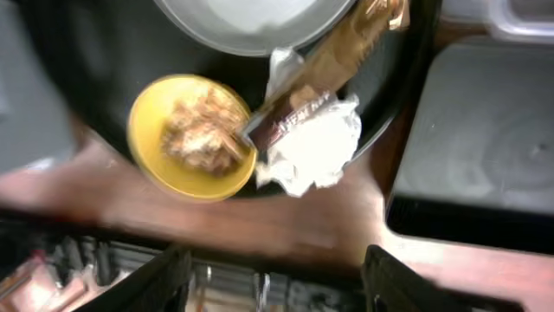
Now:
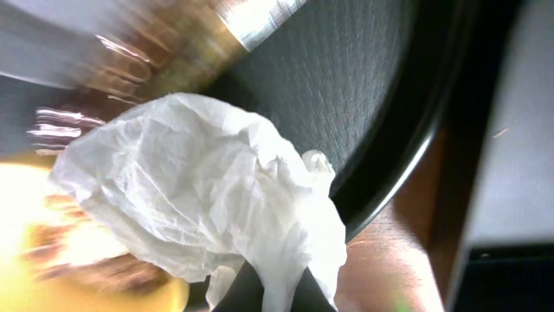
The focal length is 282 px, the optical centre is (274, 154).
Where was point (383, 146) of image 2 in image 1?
[370, 120]
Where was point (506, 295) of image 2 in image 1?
[421, 225]
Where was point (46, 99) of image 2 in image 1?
[205, 57]
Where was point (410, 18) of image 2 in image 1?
[394, 60]
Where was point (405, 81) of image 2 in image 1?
[386, 89]
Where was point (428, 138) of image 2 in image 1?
[391, 118]
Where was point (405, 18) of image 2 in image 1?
[392, 60]
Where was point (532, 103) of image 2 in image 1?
[448, 116]
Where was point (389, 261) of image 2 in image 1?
[360, 197]
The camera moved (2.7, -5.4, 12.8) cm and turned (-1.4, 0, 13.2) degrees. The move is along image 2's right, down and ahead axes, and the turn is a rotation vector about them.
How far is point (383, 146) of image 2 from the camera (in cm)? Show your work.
Match in image 1: (370, 120)
Lens distortion: small
With the camera's turn undone = (370, 120) rotated by (1.4, 0, -13.2) degrees = (359, 92)
Disparity in y = 92 − 146 = -54 px
Pixels from centre = 92 − 154 = -62 px
Depth = (focal length × move down − pixels from centre × move ahead) / disparity = (282 × (-5.4) − (-62) × 12.8) / (-54) = (-1522.8 − (-793.6)) / (-54) = -729.2 / (-54) = 13.5 cm
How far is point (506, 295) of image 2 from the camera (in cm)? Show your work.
Match in image 1: (421, 225)
Lens distortion: small
With the camera's turn undone = (421, 225) rotated by (1.4, 0, -13.2) degrees = (432, 183)
Disparity in y = 183 − 295 = -112 px
Pixels from centre = 183 − 154 = 29 px
Depth = (focal length × move down − pixels from centre × move ahead) / disparity = (282 × (-5.4) − 29 × 12.8) / (-112) = (-1522.8 − 371.2) / (-112) = -1894 / (-112) = 16.9 cm
